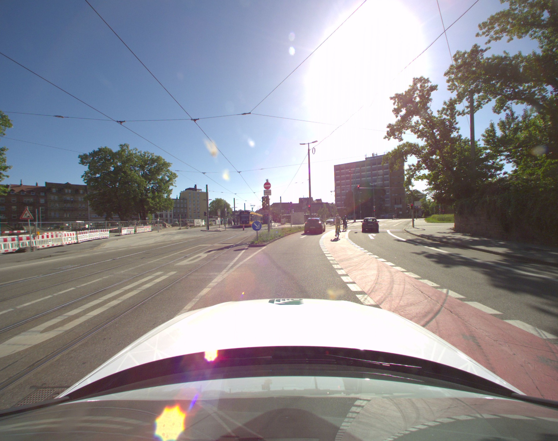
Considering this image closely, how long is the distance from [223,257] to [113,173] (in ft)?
190

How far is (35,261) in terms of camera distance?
9.73 metres

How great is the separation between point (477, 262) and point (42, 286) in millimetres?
12904

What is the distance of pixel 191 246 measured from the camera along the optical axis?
41.2 ft

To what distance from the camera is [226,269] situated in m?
6.57

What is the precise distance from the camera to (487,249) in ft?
30.5

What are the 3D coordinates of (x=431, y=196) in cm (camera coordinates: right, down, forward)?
(1822, -280, 2568)

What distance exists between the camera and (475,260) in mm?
7530

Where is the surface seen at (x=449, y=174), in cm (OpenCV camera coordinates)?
(1563, -412, 1961)

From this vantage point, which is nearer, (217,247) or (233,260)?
(233,260)

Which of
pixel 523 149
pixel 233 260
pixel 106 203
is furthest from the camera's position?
pixel 106 203

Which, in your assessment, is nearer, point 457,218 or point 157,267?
point 157,267

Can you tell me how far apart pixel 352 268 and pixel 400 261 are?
6.91 ft

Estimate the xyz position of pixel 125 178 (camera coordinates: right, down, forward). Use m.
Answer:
(-34.84, -8.93, 46.11)

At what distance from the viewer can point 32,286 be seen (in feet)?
16.9

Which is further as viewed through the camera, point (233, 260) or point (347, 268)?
point (233, 260)

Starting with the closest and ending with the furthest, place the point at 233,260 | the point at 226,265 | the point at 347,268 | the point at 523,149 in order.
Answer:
the point at 347,268
the point at 226,265
the point at 233,260
the point at 523,149

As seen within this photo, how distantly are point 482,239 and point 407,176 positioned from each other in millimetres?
12412

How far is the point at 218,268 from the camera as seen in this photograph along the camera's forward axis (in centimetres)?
663

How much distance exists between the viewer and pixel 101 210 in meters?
46.9

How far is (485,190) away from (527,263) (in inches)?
373

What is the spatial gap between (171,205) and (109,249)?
5085 cm

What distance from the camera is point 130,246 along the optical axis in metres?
14.8
